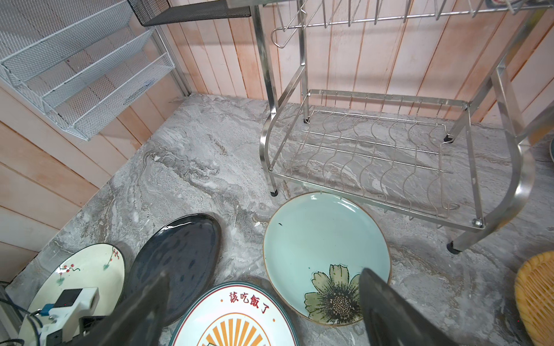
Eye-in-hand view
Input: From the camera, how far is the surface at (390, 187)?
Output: 38.5 centimeters
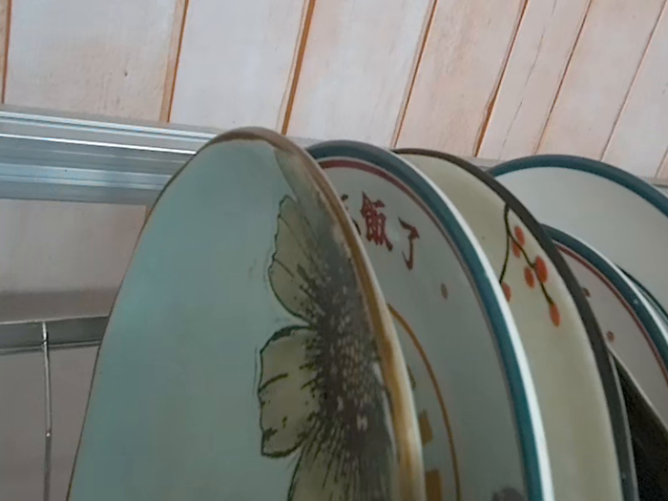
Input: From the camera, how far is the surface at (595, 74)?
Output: 43.3 centimeters
